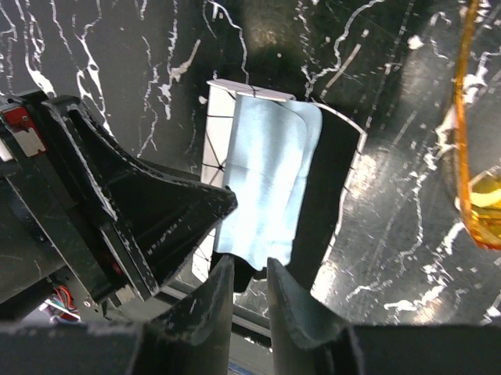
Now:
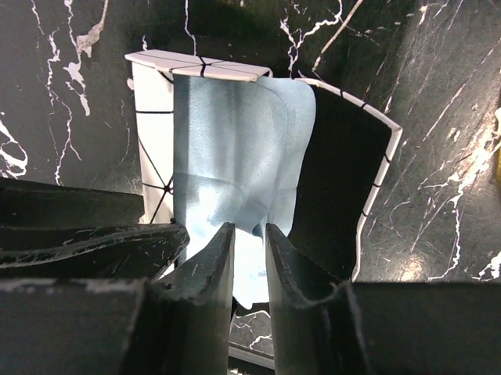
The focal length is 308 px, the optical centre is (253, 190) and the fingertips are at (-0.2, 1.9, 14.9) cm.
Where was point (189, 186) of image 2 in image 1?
[234, 173]
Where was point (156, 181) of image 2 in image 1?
[213, 162]
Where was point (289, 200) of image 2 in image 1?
[300, 184]
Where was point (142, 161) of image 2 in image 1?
[206, 148]
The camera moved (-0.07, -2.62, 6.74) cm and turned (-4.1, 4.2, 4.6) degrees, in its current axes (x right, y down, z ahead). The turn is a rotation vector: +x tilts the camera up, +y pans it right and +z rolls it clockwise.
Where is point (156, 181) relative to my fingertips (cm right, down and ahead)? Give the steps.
In image 1: (213, 162)
Lens distortion: small
With the camera's turn undone = (213, 162) rotated by (4.1, -4.2, -4.6) degrees = (186, 143)
Disparity in y = 143 - 181 = -38 px
Pixels from centre = 143 - 190 = -47 px
Depth = (focal length * move down - pixels from centre * move ahead) / disparity = (308 * (-2.62) - (-47) * 6.74) / (-38) = (-806.96 - (-316.78)) / (-38) = -490.18 / (-38) = 12.9 cm
Right of the camera = (x - centre x) * depth / focal length = (156 - 253) * 12.9 / 308 = -4.1 cm
Down from the camera = (y - centre y) * depth / focal length = (181 - 190) * 12.9 / 308 = -0.4 cm
Offset = (right, down, depth) - fingertips = (-4.1, -0.4, 12.9) - (-0.2, 1.9, 14.9) = (-3.9, -2.3, -2.0) cm
Between the fingers? no
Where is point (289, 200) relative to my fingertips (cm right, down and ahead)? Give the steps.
In image 1: (300, 184)
Lens distortion: small
With the camera's turn undone = (300, 184) rotated by (4.1, -4.2, -4.6) degrees = (276, 159)
Disparity in y = 159 - 200 = -41 px
Pixels from centre = 159 - 190 = -31 px
Depth = (focal length * move down - pixels from centre * move ahead) / disparity = (308 * (-2.62) - (-31) * 6.74) / (-41) = (-806.96 - (-208.94)) / (-41) = -598.02 / (-41) = 14.6 cm
Right of the camera = (x - centre x) * depth / focal length = (289 - 253) * 14.6 / 308 = 1.7 cm
Down from the camera = (y - centre y) * depth / focal length = (200 - 190) * 14.6 / 308 = 0.5 cm
Offset = (right, down, depth) - fingertips = (1.7, 0.5, 14.6) - (-0.2, 1.9, 14.9) = (1.9, -1.4, -0.3) cm
Between the fingers? maybe
